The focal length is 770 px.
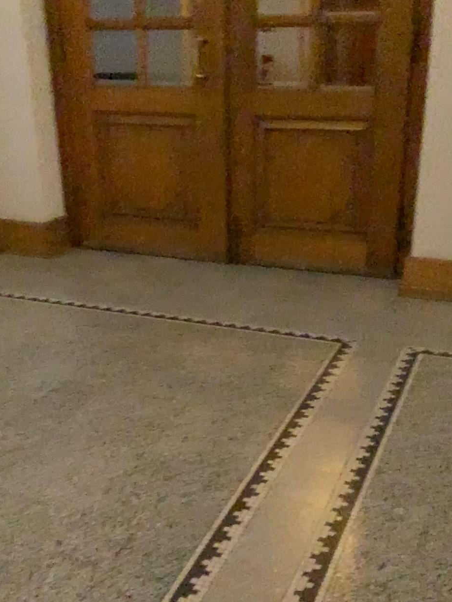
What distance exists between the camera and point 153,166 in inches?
192

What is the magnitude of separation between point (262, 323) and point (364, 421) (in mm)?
1091

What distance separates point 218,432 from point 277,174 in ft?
7.10

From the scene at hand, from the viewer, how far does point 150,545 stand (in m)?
2.23

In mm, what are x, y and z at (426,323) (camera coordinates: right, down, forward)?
(1012, 114, 3882)

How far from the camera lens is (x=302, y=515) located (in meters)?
2.36

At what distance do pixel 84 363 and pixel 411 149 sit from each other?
2162 mm

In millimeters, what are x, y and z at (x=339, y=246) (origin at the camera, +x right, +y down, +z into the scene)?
(674, -320, 4599)

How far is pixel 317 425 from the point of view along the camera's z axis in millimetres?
2902

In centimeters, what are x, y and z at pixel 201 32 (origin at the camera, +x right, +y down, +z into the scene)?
(-14, -154, 449)

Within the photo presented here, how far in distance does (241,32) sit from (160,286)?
4.94 feet

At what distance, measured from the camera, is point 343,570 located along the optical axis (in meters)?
2.12

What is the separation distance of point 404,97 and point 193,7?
51.8 inches

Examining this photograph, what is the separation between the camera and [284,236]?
4.70 meters

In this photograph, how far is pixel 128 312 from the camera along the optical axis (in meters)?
4.08

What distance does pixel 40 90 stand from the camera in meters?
4.92

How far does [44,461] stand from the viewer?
105 inches
